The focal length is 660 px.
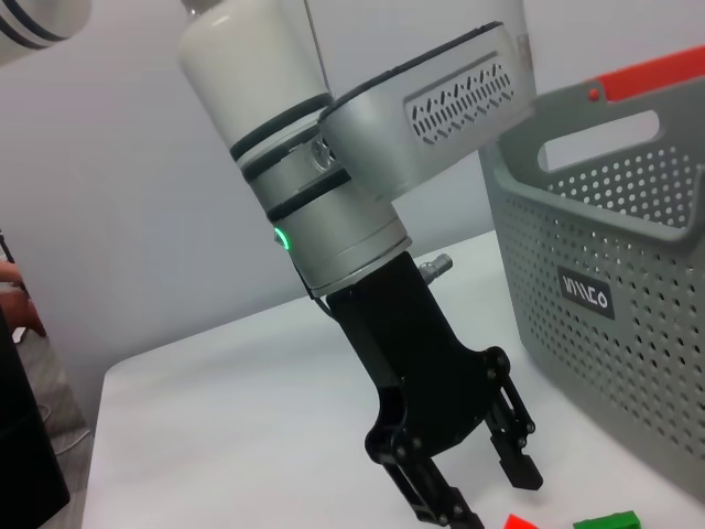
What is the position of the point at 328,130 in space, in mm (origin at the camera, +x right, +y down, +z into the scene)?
(-14, -62, 301)

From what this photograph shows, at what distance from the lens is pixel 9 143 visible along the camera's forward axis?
0.756 metres

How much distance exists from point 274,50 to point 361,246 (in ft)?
0.347

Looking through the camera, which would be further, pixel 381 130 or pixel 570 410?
pixel 570 410

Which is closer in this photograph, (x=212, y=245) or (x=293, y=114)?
(x=293, y=114)

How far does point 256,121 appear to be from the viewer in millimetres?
328

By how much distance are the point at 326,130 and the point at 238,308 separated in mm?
583

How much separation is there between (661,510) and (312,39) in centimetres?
63.4

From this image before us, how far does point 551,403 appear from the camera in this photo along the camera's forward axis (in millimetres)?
479

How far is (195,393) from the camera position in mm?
660

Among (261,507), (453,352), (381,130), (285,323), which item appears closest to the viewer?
(381,130)

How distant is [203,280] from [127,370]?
141 mm

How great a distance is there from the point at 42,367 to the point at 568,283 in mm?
3011

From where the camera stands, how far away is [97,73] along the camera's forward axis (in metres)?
0.755

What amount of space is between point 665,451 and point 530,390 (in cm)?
14.0

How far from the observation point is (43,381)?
9.140ft

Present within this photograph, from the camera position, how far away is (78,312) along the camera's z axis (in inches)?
32.08

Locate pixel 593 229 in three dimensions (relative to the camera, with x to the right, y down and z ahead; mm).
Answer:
(122, -20, 350)

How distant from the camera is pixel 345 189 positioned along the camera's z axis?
330 millimetres

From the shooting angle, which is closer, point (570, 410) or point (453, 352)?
point (453, 352)

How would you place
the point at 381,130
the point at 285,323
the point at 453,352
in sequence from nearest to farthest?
1. the point at 381,130
2. the point at 453,352
3. the point at 285,323

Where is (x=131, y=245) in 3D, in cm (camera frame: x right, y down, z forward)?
(-27.5, -2.7, 81.0)

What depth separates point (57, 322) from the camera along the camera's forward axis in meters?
0.813
